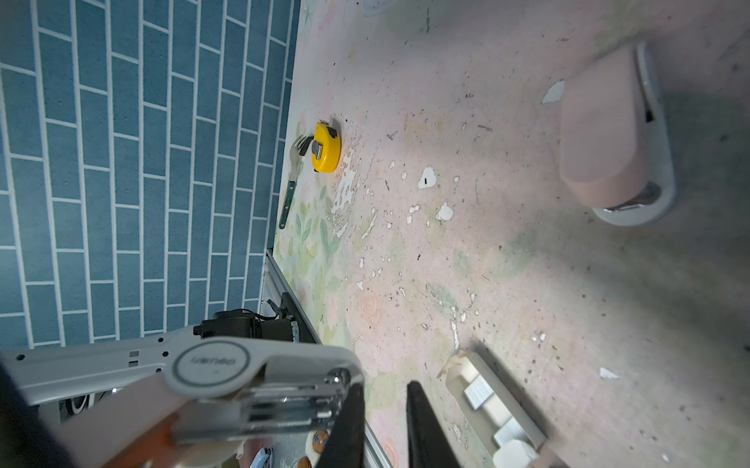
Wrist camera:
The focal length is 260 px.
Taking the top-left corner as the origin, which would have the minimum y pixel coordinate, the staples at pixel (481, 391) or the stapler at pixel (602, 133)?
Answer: the stapler
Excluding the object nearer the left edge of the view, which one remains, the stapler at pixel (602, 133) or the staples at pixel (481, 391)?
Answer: the stapler
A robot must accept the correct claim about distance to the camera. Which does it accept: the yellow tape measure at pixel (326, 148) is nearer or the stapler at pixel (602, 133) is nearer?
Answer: the stapler is nearer
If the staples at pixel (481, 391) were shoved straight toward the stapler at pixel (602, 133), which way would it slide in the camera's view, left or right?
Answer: right
